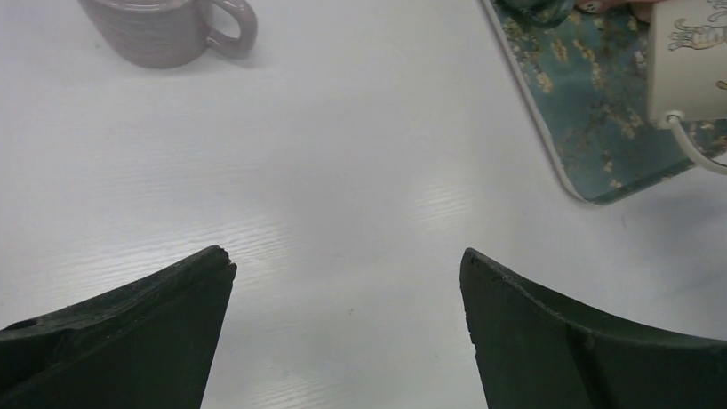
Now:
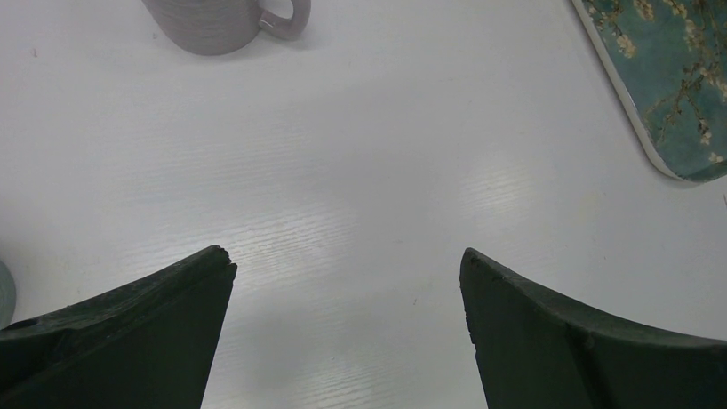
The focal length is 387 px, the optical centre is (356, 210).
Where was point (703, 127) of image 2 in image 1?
[606, 157]
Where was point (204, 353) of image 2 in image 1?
on the gripper
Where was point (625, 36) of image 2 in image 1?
[544, 73]
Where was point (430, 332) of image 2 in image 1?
[364, 341]
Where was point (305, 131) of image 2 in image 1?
[249, 147]
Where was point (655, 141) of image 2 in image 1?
[567, 167]
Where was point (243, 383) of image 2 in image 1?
hidden
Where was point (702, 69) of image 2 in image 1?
[606, 107]
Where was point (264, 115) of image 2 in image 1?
[208, 129]
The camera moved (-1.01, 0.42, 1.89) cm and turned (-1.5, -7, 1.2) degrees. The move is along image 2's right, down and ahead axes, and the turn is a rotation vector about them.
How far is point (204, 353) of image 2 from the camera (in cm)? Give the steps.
In image 1: it moves with the camera, so can't triangulate
Estimated depth ≈ 12.4 cm
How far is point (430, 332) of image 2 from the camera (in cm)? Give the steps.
In image 1: (364, 341)
Lens distortion: small
Corrected for the turn = (364, 341) rotated by (1.5, 7, -1.2) degrees = (414, 330)
Disparity in x = 414 - 430 = -16 px
Pixels from centre = 414 - 356 = 58 px
Depth = (focal length · move right - pixels from centre · move ahead) / disparity = (387 · (-1.01) - 58 · 1.89) / (-16) = (-390.87 - 109.62) / (-16) = -500.49 / (-16) = 31.3 cm
